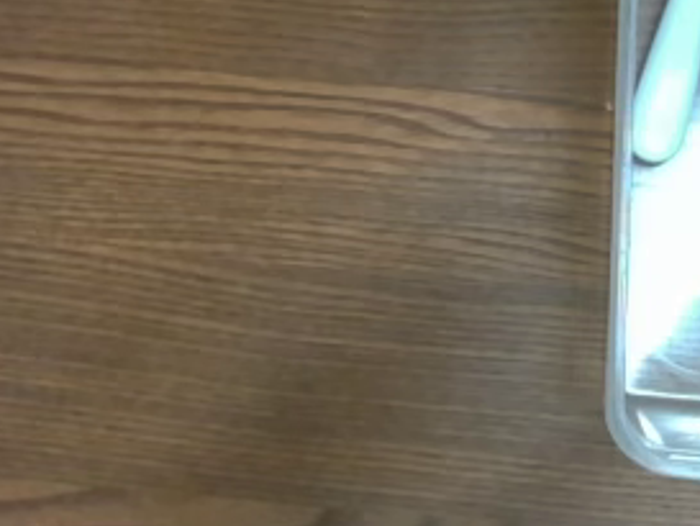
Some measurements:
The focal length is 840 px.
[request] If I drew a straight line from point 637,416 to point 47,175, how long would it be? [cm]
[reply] ~24.2 cm
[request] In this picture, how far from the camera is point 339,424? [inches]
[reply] Roughly 12.6 in.
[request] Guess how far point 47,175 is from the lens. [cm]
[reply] About 35.0 cm.
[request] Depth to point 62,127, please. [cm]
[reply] It's 35.1 cm away.
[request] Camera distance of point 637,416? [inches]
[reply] The depth is 11.7 in.
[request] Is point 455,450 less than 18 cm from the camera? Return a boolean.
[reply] false
